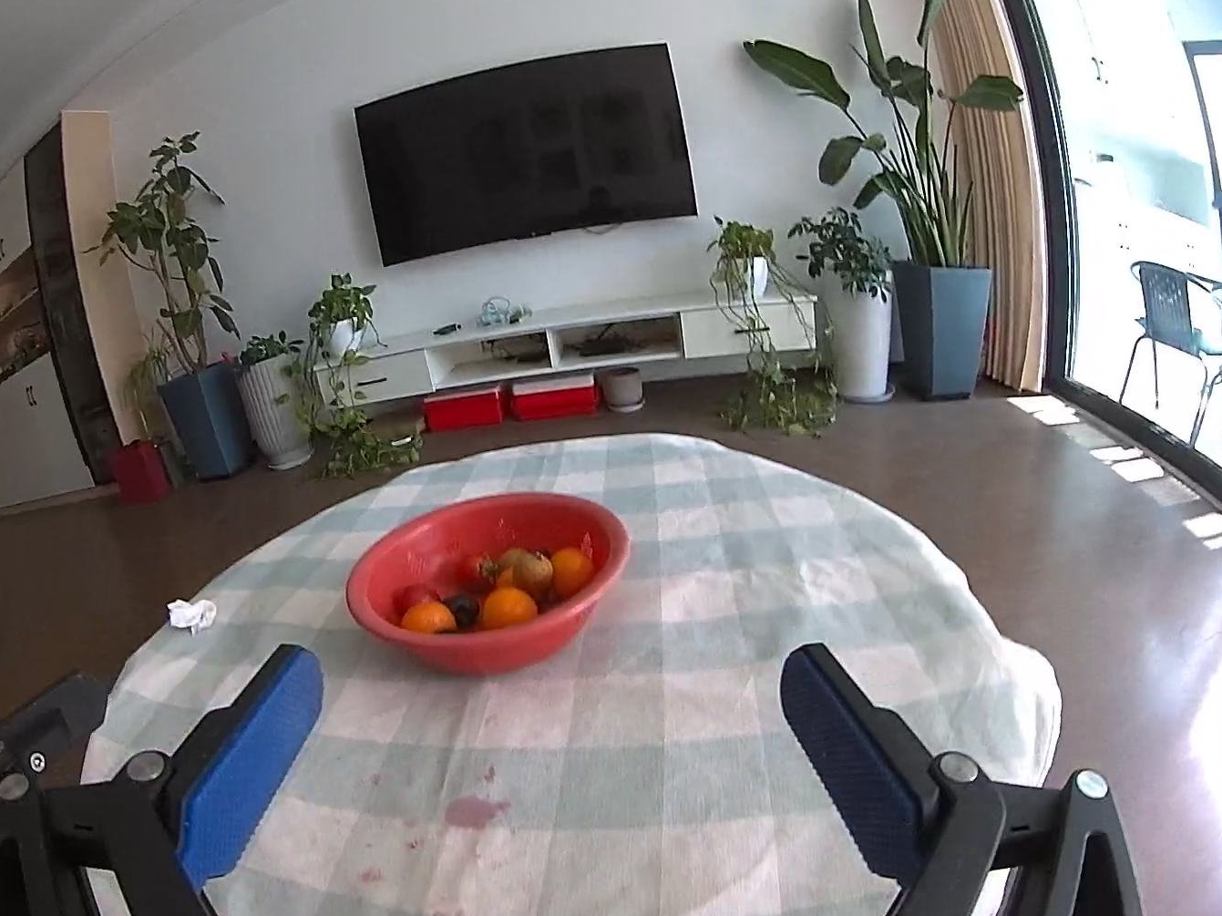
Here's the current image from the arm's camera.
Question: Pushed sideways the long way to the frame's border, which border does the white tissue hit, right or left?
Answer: Right.

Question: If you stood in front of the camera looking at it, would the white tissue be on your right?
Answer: Yes.

